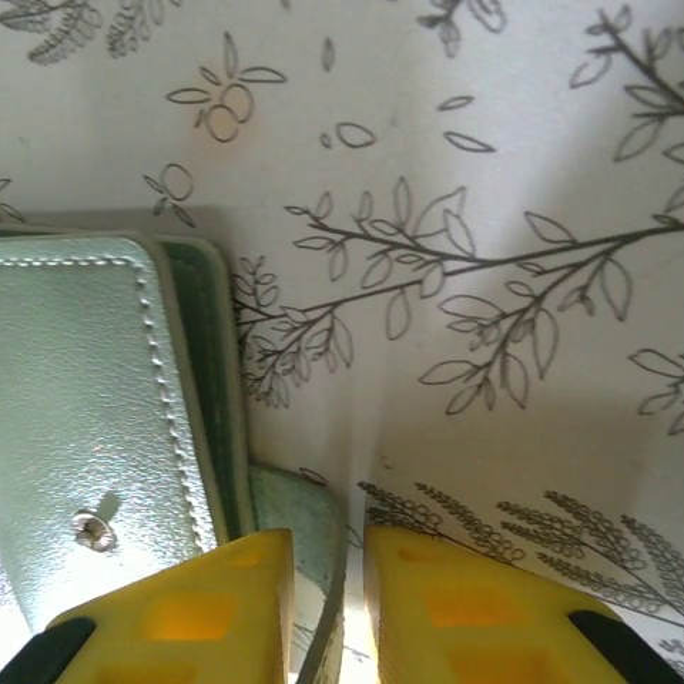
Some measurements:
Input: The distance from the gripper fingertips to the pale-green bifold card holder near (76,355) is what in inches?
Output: approximately 2.0 inches
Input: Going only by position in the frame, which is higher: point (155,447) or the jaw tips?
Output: point (155,447)
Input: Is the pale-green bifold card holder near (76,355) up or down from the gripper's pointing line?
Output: up
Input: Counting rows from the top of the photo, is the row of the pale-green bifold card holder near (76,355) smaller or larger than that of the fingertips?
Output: smaller
